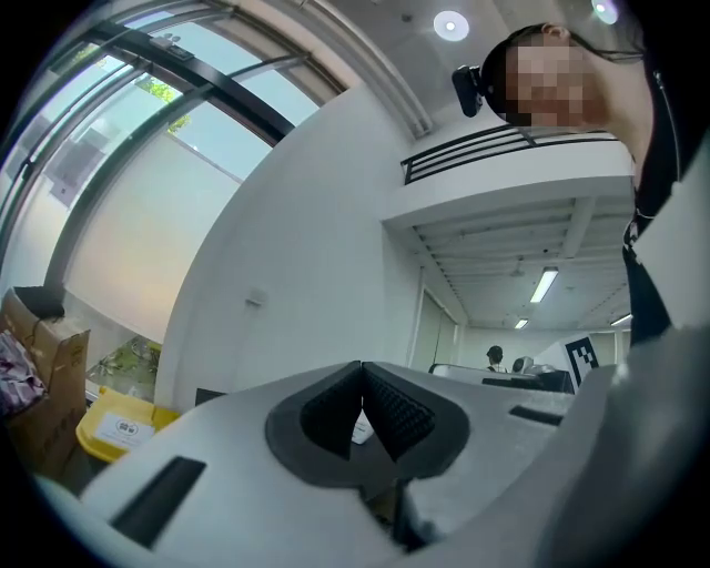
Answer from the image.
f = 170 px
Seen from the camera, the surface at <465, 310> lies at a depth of 3.9 m.
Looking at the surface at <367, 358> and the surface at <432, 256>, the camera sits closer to the surface at <367, 358>.
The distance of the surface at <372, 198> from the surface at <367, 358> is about 1.5 m.
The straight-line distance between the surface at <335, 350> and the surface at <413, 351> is 1.3 m.
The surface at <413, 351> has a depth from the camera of 2.0 m.
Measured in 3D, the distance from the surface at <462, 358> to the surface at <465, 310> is 1.7 m.
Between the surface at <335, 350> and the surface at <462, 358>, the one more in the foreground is the surface at <335, 350>.
